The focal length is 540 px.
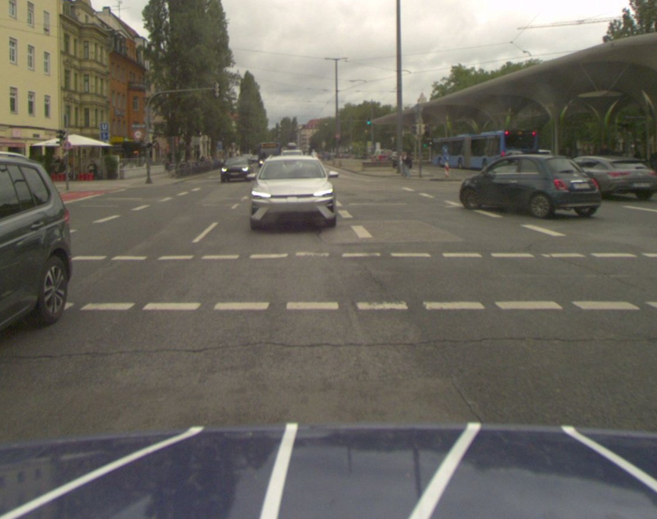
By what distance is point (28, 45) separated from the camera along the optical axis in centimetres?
3794

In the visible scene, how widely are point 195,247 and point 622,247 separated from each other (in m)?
7.56

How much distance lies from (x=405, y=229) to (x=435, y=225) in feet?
4.04

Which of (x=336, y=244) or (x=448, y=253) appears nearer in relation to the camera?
(x=448, y=253)

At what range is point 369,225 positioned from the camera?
12.7 m

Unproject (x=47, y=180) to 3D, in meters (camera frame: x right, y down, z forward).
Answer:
(-18.43, -5.05, 33.66)

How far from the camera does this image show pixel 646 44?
921 inches

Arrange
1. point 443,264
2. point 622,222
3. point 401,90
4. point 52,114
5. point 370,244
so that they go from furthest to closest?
point 52,114, point 401,90, point 622,222, point 370,244, point 443,264

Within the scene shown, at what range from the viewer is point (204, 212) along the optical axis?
52.1 ft

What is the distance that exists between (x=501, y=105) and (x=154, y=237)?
46.2 m

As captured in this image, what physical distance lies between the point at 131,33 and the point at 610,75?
200 ft

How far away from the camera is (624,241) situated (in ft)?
34.0

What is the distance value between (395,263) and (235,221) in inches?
240

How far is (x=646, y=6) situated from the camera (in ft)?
240

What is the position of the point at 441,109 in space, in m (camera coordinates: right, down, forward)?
(12.73, -17.04, 59.98)

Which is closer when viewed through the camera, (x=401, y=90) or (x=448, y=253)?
(x=448, y=253)

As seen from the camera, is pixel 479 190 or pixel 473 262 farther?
pixel 479 190

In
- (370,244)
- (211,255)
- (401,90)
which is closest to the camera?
(211,255)

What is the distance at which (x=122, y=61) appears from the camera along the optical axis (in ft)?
199

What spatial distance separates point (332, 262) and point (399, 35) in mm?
29640

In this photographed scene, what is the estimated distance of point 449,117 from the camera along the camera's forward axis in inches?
2489

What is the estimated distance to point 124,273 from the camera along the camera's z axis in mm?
7886

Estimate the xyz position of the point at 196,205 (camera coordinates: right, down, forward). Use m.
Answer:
(-4.53, -1.86, 18.00)
